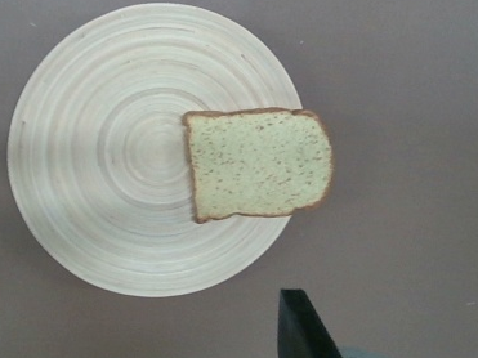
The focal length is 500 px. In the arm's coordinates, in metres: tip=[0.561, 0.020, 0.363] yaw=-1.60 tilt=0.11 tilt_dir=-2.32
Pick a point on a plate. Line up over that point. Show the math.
Plate: pixel (99, 171)
Going straight down, the gripper lands at: (127, 116)
Gap right in the image ≈ -0.030 m
Gap up in the image ≈ -0.056 m
Image right, in the arm's axes = (cos(yaw), sin(yaw)) = (cos(-1.60), sin(-1.60)) = (-0.029, -1.000)
Image up, in the arm's axes = (-sin(yaw), cos(yaw)) = (1.000, -0.029)
Move = gap right × image right + gap up × image up = -0.030 × (-0.029, -1.000) + (-0.056) × (1.000, -0.029) = (-0.055, 0.032) m
Target = tip + move = (0.561, 0.020) + (-0.055, 0.032) = (0.506, 0.052) m
Length of the move = √((-0.055)² + 0.032²) = 0.064 m
Lined up before the move (within 0.02 m)? 0.064 ≥ 0.02, so no
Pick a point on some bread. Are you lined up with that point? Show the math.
Bread: pixel (259, 161)
Going straight down, the gripper lands at: (127, 116)
Gap right in the image ≈ 0.129 m
Gap up in the image ≈ -0.044 m
Image right, in the arm's axes = (cos(yaw), sin(yaw)) = (cos(-1.60), sin(-1.60)) = (-0.029, -1.000)
Image up, in the arm's axes = (-sin(yaw), cos(yaw)) = (1.000, -0.029)
Move = gap right × image right + gap up × image up = 0.129 × (-0.029, -1.000) + (-0.044) × (1.000, -0.029) = (-0.048, -0.128) m
Target = tip + move = (0.561, 0.020) + (-0.048, -0.128) = (0.513, -0.108) m
Length of the move = √((-0.048)² + (-0.128)²) = 0.137 m
Lined up (within 0.02 m)? 0.137 ≥ 0.02, so no
